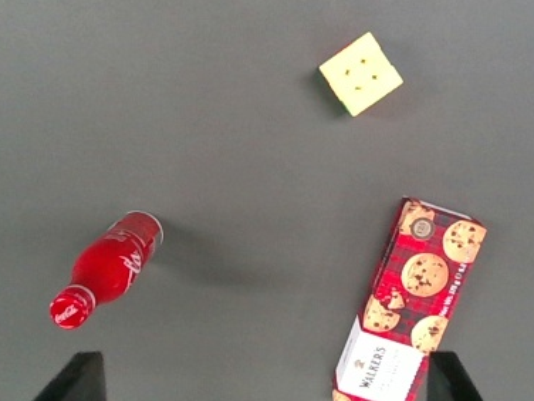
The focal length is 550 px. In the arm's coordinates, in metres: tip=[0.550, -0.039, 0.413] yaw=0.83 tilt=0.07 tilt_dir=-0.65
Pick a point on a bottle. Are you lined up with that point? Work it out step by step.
Bottle: at (110, 265)
Spot straight below the gripper: (284, 144)
Offset right in the image ≈ -0.151 m
Offset up in the image ≈ -0.084 m
Image right, in the arm's axes = (cos(yaw), sin(yaw)) = (cos(0.83), sin(0.83)) = (0.675, 0.738)
Image up, in the arm's axes = (-sin(yaw), cos(yaw)) = (-0.738, 0.675)
Move = offset right × image right + offset up × image up = -0.151 × (0.675, 0.738) + (-0.084) × (-0.738, 0.675) = (-0.040, -0.168) m
Target = tip + move = (0.550, -0.039) + (-0.040, -0.168) = (0.510, -0.207) m
Distance to move = √((-0.040)² + (-0.168)²) = 0.173 m
Lined up (within 0.02 m)? 0.173 ≥ 0.02, so no
